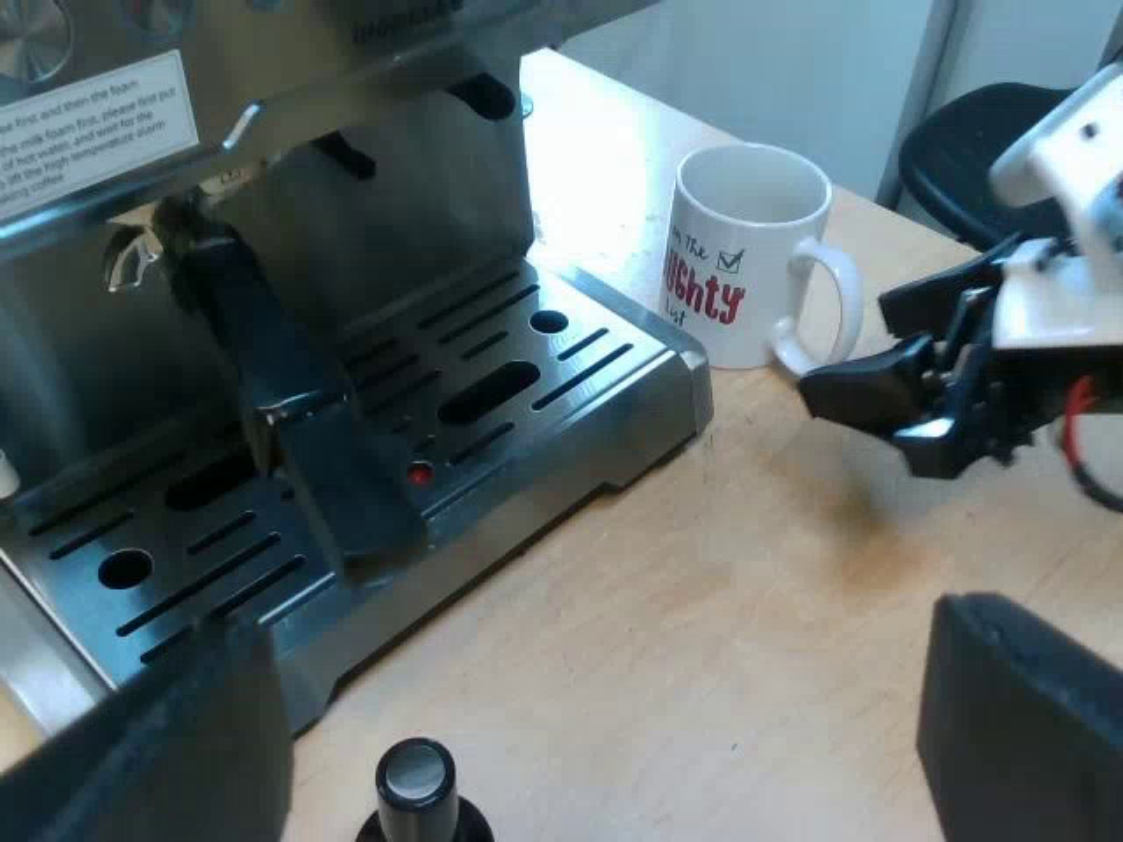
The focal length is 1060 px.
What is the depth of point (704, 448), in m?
0.54
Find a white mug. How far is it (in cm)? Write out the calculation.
Position in the image: (746, 255)
Opposite edges: (755, 366), (778, 148)
Apparent size = √((778 − 755)² + (366 − 148)²) = 219 px
Real size ≈ 11.7 cm
Depth = focal length × real size / apparent size = 1060 × 11.7 / 219 = 56.6 cm
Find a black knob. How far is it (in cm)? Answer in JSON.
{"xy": [414, 781], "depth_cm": 32.6}
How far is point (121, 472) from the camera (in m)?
0.42
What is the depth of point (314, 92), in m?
0.27
